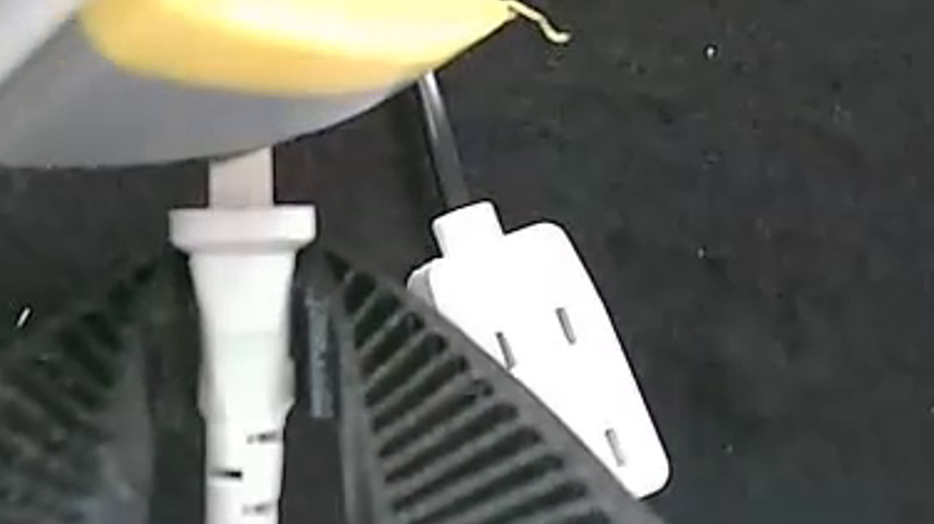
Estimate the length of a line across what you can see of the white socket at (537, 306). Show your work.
Physical size ~ 4.7 cm
Edge pixels: (441, 217), (647, 407)
Apparent size = sqrt((647 - 441)**2 + (407 - 217)**2) = 280 px
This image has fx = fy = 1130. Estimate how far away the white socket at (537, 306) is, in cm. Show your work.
Distance from the camera = focal length * physical size / apparent size = 1130 * 4.7 / 280 = 19.0 cm
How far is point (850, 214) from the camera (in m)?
0.23
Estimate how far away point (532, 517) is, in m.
0.09
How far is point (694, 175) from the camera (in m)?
0.23
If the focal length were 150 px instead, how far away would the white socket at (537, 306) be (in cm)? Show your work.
Distance from the camera = focal length * physical size / apparent size = 150 * 4.7 / 280 = 2.5 cm
